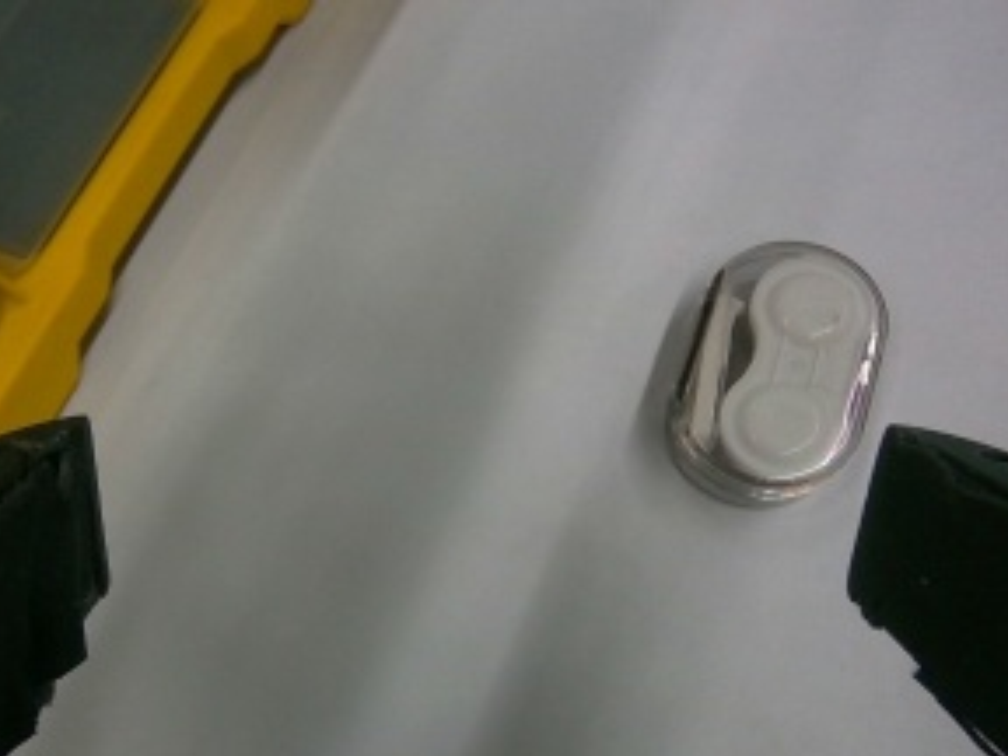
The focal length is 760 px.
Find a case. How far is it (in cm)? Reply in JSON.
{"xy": [782, 372], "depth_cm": 17.3}
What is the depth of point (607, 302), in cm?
20.6
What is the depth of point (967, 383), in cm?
18.2
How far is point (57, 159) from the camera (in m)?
0.21
